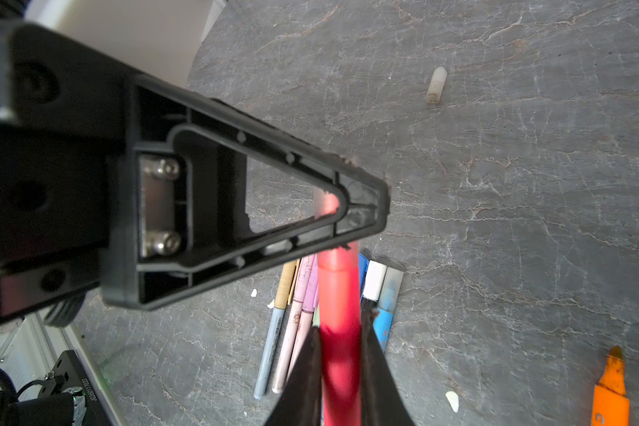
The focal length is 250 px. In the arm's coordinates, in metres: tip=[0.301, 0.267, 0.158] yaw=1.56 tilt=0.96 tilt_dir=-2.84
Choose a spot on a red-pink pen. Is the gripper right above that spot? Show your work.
Red-pink pen: at (339, 293)
Spot straight below the gripper: (338, 342)
Error right in the picture ≈ 0.008 m
Error up in the picture ≈ 0.015 m
Picture right, in the arm's axes = (cos(yaw), sin(yaw)) = (cos(1.56), sin(1.56)) = (0.011, 1.000)
Picture up, in the arm's axes = (-sin(yaw), cos(yaw)) = (-1.000, 0.011)
Move = error right × picture right + error up × picture up = 0.008 × (0.011, 1.000) + 0.015 × (-1.000, 0.011) = (-0.015, 0.008) m
New position = tip + move = (0.301, 0.267) + (-0.015, 0.008) = (0.286, 0.275) m
Length of the move = √((-0.015)² + 0.008²) = 0.017 m
Lined up (within 0.02 m)? 0.017 < 0.02, so yes
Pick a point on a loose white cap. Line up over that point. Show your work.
Loose white cap: at (436, 85)
Spot straight below the gripper: (338, 342)
Error right in the picture ≈ 0.063 m
Error up in the picture ≈ 0.232 m
Picture right, in the arm's axes = (cos(yaw), sin(yaw)) = (cos(1.56), sin(1.56)) = (0.011, 1.000)
Picture up, in the arm's axes = (-sin(yaw), cos(yaw)) = (-1.000, 0.011)
Move = error right × picture right + error up × picture up = 0.063 × (0.011, 1.000) + 0.232 × (-1.000, 0.011) = (-0.231, 0.066) m
New position = tip + move = (0.301, 0.267) + (-0.231, 0.066) = (0.070, 0.333) m
Length of the move = √((-0.231)² + 0.066²) = 0.240 m
Lined up before moving (within 0.02 m)? 0.240 ≥ 0.02, so no
